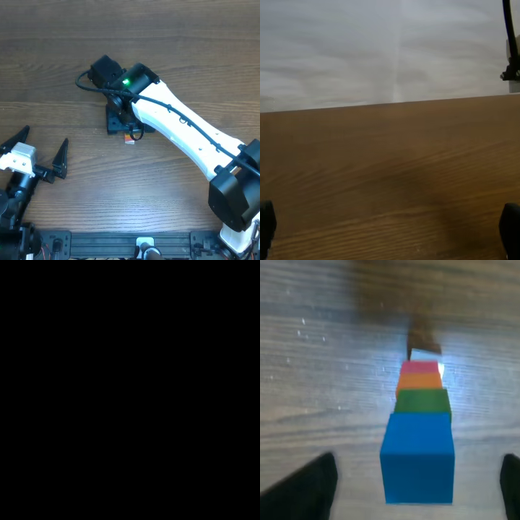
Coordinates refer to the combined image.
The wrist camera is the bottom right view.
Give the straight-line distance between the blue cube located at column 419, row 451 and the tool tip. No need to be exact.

Something like 2 cm.

